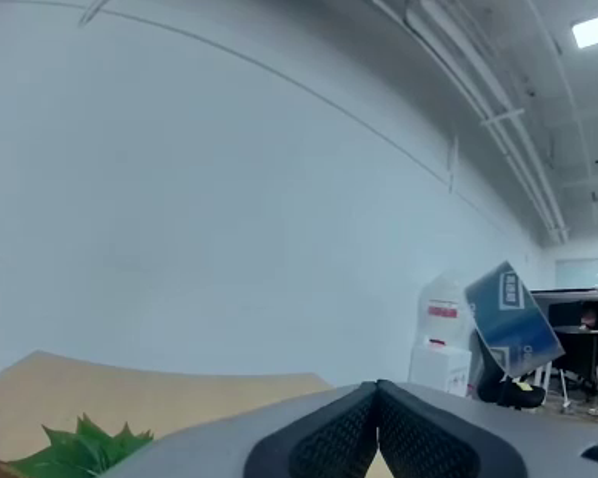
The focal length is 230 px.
Operator: Which one is closer up, the spot at 314,381 or the spot at 515,209?
Robot: the spot at 314,381
Operator: Need depth of the spot at 501,252 from the camera.
Robot: 2.05 m
Operator: delta depth the spot at 497,157 vs the spot at 517,381?
Robot: 1.14 m
Operator: Please determine how far apart the spot at 517,381 and the spot at 497,157 are.
Robot: 2.84 m
Operator: What's the distance to the spot at 457,116 from the camera position?
Robot: 1.99 m
